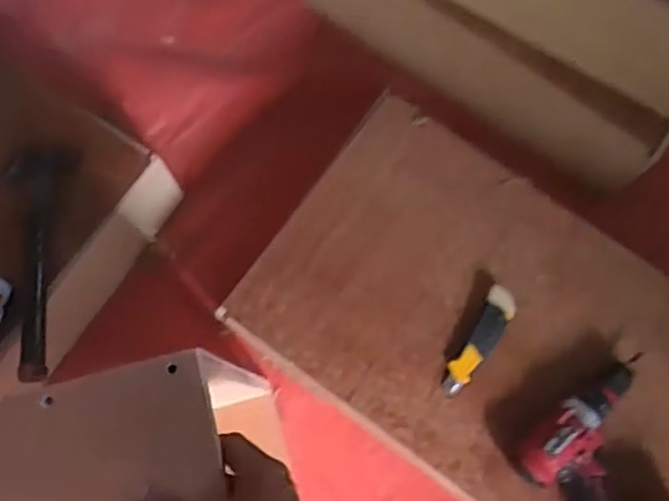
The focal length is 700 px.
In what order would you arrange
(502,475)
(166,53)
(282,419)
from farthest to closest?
(166,53), (282,419), (502,475)

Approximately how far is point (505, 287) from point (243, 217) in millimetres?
445

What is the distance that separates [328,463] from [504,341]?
0.352 meters

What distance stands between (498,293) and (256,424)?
1.440 ft

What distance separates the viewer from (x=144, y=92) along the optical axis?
1205mm

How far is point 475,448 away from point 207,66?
776 mm

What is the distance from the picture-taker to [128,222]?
3.372 feet

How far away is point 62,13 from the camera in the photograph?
1.227 m

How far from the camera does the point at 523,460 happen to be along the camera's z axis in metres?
0.876

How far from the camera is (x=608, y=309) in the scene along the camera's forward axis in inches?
36.39

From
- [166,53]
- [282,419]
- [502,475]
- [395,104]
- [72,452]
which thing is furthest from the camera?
[166,53]

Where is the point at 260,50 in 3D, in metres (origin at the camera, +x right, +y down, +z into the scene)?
(-0.130, -0.350, 1.221)

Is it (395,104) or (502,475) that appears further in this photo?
(395,104)

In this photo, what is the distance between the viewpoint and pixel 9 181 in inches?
37.77

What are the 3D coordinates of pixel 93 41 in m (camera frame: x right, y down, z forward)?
(-0.421, -0.365, 1.221)

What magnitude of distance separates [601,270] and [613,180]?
0.231 metres

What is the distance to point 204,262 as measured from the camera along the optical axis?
3.701ft

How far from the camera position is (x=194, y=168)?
46.33 inches

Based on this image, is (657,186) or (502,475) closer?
(502,475)

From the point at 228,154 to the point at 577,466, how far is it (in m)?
0.717

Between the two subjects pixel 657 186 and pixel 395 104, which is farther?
pixel 657 186

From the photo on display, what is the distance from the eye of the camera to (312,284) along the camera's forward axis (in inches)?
36.99

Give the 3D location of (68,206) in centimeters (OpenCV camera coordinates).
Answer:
(-36.3, -6.0, 95.5)
